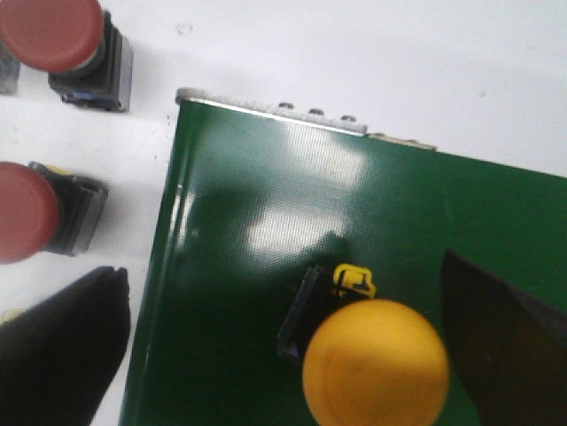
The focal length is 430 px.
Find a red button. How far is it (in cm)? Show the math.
Pixel: (28, 199)
Endpoints: (29, 169), (29, 256)
Size in the image = 256 − 169 = 87 px
Physical size ≈ 3.3 cm
Depth = focal length × physical size ÷ size in the image = 430 × 3.3 ÷ 87 = 16.3 cm
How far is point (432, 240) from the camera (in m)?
0.19
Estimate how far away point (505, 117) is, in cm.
26.8
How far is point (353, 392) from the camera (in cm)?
11.0
